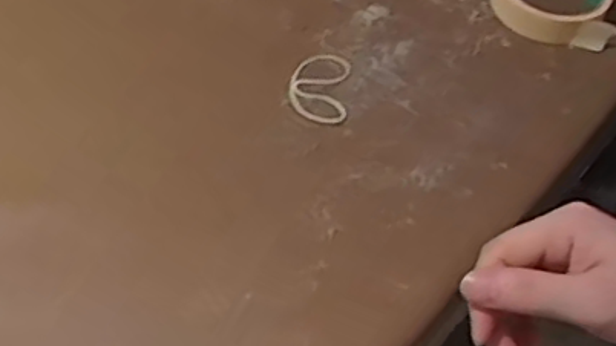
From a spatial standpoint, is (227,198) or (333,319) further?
(227,198)

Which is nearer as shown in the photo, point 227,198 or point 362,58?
point 227,198

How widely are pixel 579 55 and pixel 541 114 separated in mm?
71

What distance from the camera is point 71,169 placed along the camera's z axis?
61.7cm

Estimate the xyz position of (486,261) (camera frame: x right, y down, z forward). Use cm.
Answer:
(8.7, 4.3, 44.3)

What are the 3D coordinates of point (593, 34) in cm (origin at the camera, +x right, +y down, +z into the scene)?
(22.1, -10.7, 70.1)

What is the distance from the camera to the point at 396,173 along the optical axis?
2.038 feet

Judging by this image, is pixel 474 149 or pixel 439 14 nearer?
pixel 474 149

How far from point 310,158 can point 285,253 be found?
0.076 m

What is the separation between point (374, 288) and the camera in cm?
56.2

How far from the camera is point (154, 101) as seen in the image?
2.158ft

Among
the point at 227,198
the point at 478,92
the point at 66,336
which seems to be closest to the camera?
the point at 66,336

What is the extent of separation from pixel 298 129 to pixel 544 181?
17.7cm

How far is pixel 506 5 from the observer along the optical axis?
28.11 inches

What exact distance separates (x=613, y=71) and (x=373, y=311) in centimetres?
29.4

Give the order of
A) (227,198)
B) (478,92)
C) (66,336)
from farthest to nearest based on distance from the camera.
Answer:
(478,92) → (227,198) → (66,336)

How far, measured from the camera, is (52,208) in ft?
1.962

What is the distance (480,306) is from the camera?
43.9 centimetres

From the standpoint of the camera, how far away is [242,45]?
710 mm

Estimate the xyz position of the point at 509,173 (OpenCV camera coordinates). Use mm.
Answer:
(140, 0, 630)

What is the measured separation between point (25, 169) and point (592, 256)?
15.21 inches

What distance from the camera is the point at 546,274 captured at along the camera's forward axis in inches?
16.97

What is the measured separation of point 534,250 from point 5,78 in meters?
0.436
